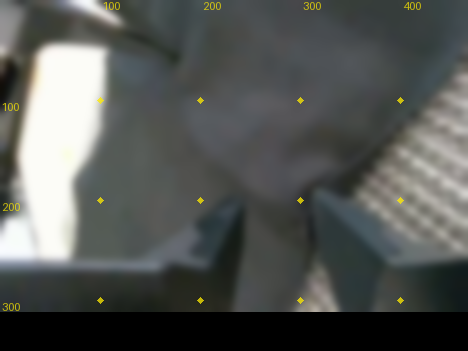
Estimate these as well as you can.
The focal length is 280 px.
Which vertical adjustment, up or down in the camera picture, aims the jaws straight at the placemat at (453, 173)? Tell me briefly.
Up, as the camera sees it.
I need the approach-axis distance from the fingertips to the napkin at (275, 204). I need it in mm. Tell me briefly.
19 millimeters along the approach axis.
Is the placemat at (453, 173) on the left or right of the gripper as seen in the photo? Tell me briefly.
Hmm, right.
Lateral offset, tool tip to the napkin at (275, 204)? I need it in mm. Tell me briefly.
Close to 4 millimeters to the left.
